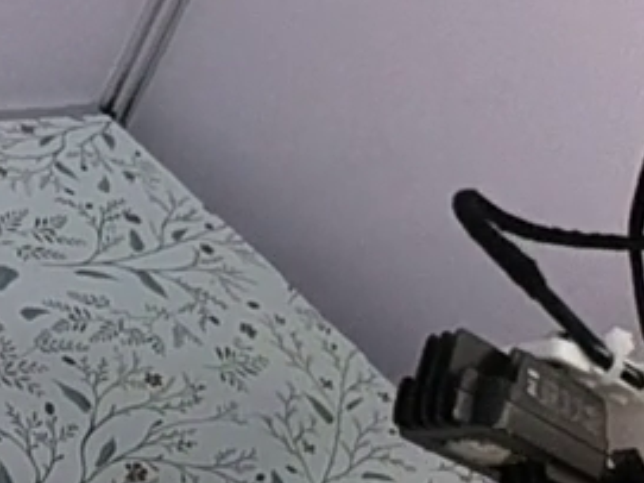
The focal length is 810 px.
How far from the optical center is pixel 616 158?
662 mm

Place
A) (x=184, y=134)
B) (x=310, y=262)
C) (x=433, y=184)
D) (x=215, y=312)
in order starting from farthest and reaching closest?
(x=184, y=134) → (x=310, y=262) → (x=433, y=184) → (x=215, y=312)

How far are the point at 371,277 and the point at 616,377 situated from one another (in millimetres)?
601

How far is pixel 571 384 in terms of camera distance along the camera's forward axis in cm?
19.1

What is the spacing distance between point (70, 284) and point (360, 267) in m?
0.31

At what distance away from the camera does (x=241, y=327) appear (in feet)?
2.21

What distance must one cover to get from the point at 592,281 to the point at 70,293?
0.44 meters

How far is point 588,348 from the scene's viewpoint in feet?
0.63

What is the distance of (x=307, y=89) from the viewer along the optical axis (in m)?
0.80

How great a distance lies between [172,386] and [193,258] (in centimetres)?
17.8

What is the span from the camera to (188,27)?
86.6 centimetres

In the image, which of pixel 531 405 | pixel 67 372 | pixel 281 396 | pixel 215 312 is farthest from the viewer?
pixel 215 312

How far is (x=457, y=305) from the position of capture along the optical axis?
0.75 m

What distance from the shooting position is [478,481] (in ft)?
2.21

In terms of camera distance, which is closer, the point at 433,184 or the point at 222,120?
the point at 433,184

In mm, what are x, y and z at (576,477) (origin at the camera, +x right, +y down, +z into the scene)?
(64, 57, 189)

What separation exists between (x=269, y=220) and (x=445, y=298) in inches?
8.09

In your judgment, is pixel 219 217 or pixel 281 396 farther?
pixel 219 217

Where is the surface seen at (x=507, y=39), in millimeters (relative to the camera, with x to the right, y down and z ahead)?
(165, -180, 696)

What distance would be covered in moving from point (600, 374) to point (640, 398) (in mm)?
17

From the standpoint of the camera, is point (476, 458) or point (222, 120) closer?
point (476, 458)

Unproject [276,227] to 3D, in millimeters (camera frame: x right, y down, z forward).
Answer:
(-47, -15, 842)

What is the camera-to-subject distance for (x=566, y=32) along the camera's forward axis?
667 mm
